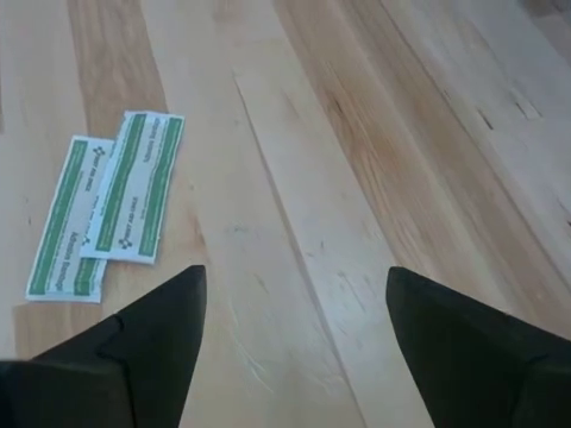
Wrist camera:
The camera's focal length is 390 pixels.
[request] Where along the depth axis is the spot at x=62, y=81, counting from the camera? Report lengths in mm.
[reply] About 223 millimeters.
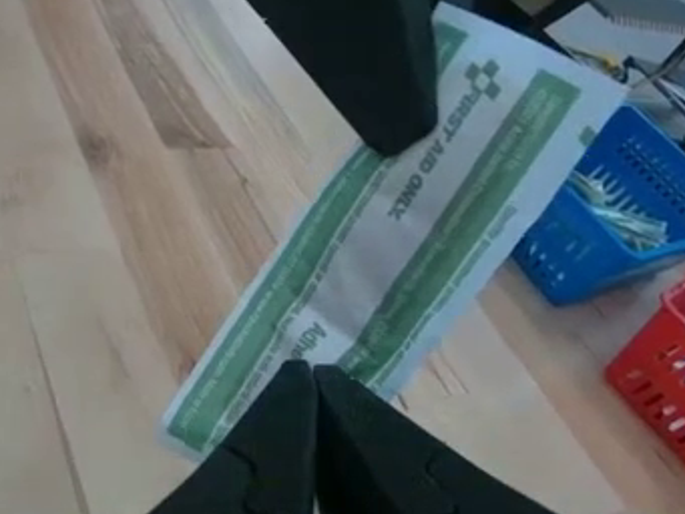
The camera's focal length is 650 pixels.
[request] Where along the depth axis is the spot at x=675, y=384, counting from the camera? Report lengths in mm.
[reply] About 325 millimeters.
